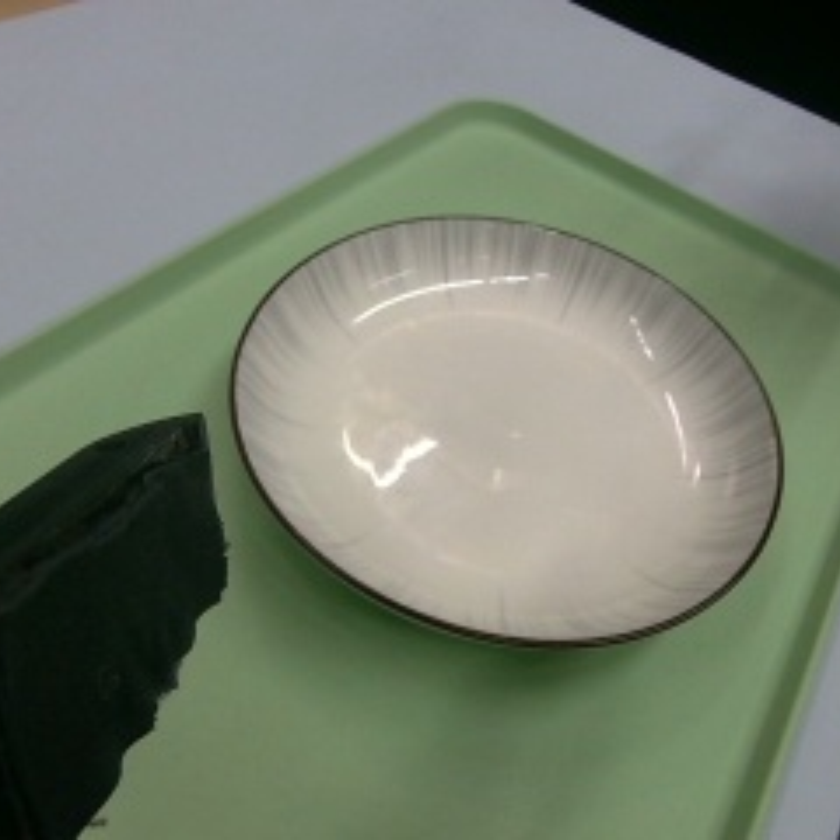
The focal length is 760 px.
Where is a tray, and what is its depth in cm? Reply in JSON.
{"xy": [355, 726], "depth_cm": 20.3}
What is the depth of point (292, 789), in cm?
19.0
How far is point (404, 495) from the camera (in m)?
0.24
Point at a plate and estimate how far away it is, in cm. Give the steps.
Position in the image: (509, 435)
Opposite edges: (260, 307), (754, 555)
Size in the image = √((754 − 260)² + (555 − 307)²) = 553 px
Actual size ≈ 17.6 cm
Distance from the camera = focal length × actual size / size in the image = 760 × 17.6 / 553 = 24.2 cm
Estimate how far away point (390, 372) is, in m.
0.27
